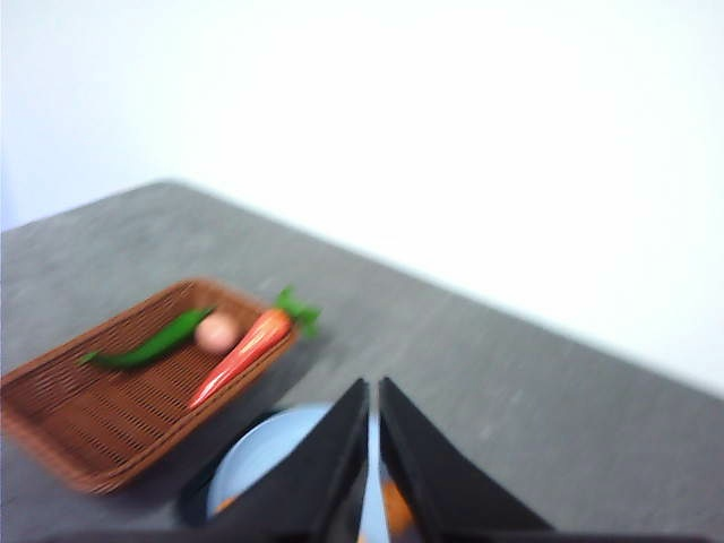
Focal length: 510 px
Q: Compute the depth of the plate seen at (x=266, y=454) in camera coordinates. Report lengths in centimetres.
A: 53.3 cm
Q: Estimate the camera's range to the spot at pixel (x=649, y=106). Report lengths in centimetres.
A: 63.5 cm
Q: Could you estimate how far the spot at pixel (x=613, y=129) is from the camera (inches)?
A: 26.2 in
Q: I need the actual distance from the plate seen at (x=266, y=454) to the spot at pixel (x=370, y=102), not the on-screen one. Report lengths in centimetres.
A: 55.1 cm
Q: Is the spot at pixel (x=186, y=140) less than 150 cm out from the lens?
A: Yes
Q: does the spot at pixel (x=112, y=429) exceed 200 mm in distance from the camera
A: Yes
